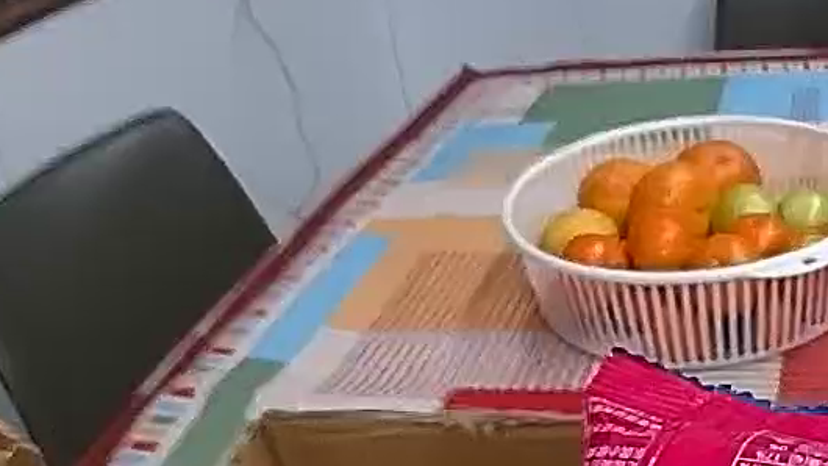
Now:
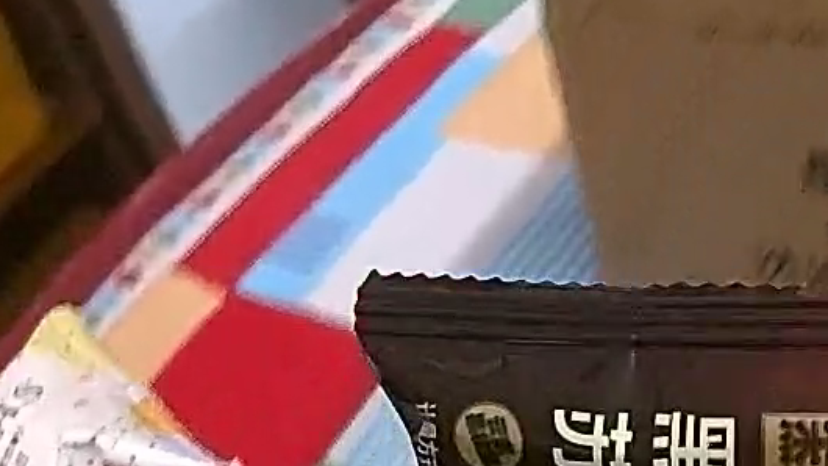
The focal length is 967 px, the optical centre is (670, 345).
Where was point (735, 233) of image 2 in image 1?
out of view
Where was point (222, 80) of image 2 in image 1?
out of view
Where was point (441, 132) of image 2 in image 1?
out of view
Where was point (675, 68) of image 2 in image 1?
out of view
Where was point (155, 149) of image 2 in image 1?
out of view
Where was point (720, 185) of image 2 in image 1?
out of view
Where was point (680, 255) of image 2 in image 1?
out of view
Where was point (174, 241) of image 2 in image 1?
out of view
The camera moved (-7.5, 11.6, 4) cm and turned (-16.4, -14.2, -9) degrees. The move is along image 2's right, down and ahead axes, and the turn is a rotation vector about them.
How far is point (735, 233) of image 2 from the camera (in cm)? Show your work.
Match in image 1: out of view, so can't triangulate
Depth ≈ 25.4 cm
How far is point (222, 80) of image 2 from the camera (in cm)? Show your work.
Match in image 1: out of view, so can't triangulate
Depth ≈ 102.7 cm
